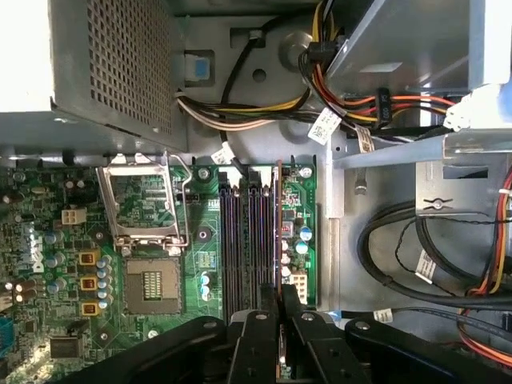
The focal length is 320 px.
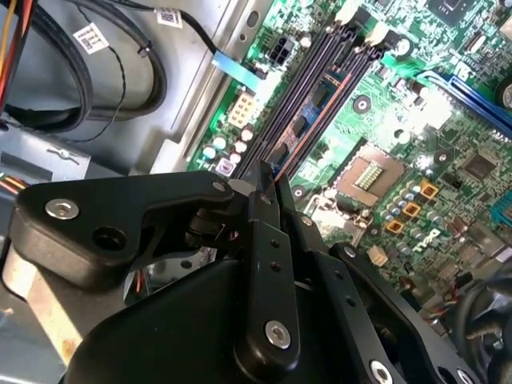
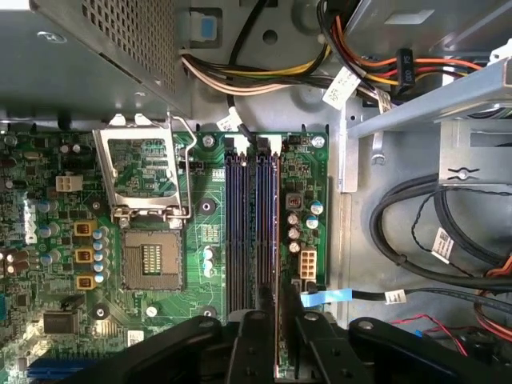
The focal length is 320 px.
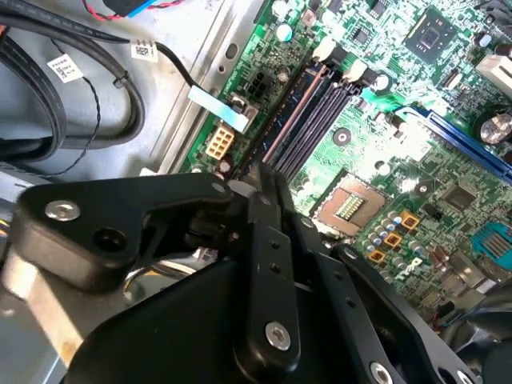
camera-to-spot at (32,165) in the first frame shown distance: 9.1 in.
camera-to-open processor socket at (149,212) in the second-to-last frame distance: 8.2 in.
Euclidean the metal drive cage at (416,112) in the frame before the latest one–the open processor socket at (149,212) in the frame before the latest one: 6.5 in.
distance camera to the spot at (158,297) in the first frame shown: 9.0 in.
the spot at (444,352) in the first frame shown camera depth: 3.4 in.
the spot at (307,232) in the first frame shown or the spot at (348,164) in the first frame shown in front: The spot at (348,164) in the first frame shown.
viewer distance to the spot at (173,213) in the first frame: 8.3 in.
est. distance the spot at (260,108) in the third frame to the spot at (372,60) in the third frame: 3.0 in.
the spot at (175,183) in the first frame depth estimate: 8.8 in.
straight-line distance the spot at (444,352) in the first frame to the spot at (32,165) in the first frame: 10.6 in.
